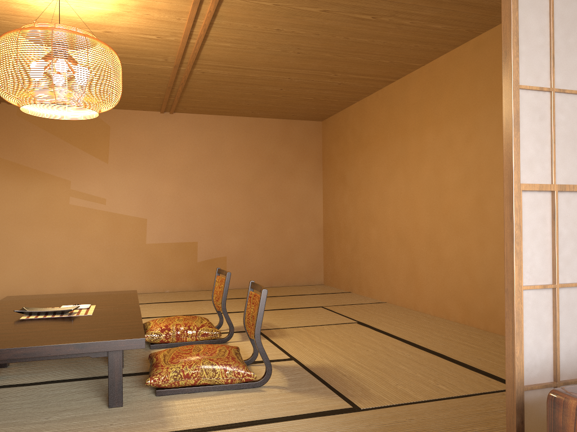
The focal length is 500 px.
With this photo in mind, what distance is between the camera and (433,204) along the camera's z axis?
490 centimetres

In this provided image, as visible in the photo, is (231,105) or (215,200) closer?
(231,105)

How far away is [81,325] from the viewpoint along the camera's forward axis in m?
2.75

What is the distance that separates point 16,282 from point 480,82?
5.83 meters

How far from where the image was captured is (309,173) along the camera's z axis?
757cm

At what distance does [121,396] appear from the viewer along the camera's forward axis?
2489mm

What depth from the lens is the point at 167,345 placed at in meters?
3.70

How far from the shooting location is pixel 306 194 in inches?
298

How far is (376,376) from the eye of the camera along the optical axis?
2.94 m

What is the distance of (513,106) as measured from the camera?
1.44m

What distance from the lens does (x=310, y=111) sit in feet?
22.9

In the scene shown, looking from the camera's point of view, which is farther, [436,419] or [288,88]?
[288,88]

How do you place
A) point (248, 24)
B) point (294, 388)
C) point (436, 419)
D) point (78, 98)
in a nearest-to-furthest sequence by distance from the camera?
point (436, 419), point (294, 388), point (78, 98), point (248, 24)

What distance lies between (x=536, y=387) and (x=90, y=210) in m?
6.18

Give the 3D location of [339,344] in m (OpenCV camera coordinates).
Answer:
(0.38, 0.89, 3.75)

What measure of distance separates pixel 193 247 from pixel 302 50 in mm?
3446

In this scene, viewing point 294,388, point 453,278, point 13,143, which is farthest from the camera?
point 13,143

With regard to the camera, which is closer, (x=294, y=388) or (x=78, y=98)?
(x=294, y=388)

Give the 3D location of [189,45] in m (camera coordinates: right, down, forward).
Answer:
(-0.88, -1.59, 4.40)

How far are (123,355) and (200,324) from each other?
60 centimetres

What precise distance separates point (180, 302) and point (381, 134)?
3.10m

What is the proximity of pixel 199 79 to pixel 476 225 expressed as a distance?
3.23 metres

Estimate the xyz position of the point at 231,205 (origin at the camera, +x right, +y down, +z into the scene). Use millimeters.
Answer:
(-817, -303, 7206)
